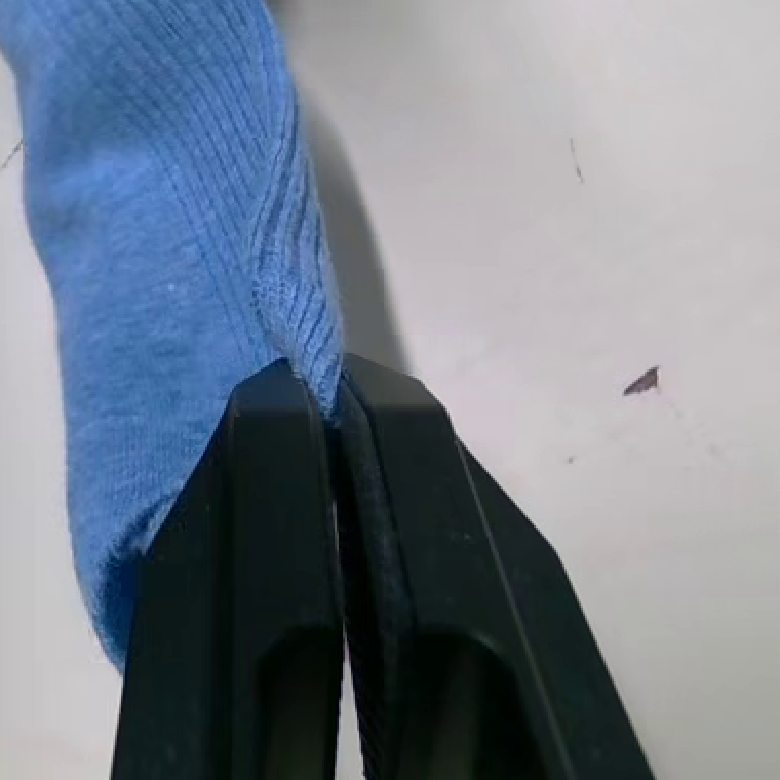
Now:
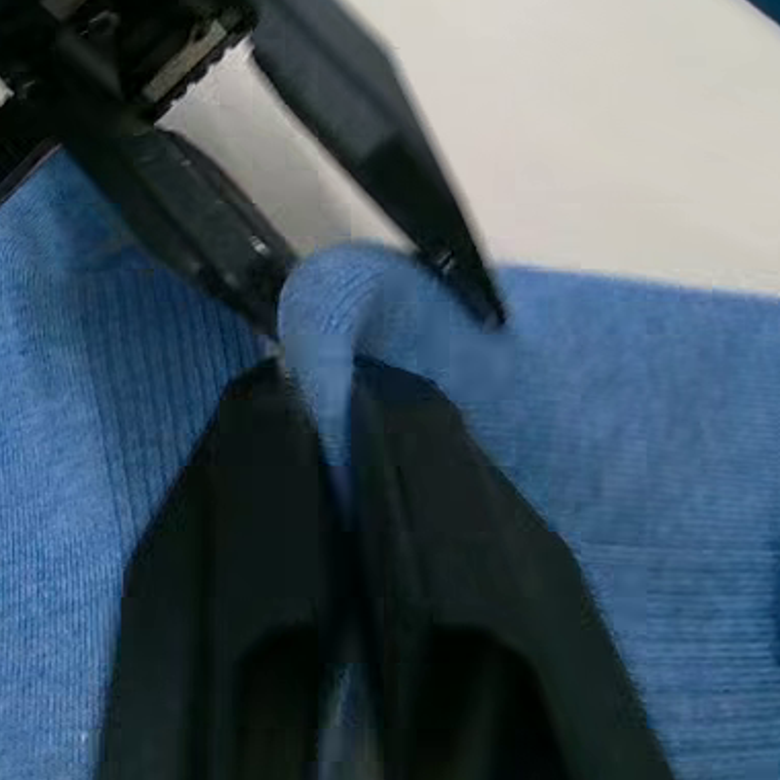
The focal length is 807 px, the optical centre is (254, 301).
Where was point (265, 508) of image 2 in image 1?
on the gripper
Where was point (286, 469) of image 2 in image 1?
on the gripper
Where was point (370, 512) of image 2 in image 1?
on the gripper
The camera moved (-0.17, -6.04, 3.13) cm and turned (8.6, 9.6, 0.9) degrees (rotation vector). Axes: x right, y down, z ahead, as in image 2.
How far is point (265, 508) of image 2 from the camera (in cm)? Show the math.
Same point in image 1: it moves with the camera, so can't triangulate
Depth ≈ 6.7 cm
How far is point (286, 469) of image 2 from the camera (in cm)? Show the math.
Same point in image 1: it moves with the camera, so can't triangulate
Depth ≈ 7.0 cm
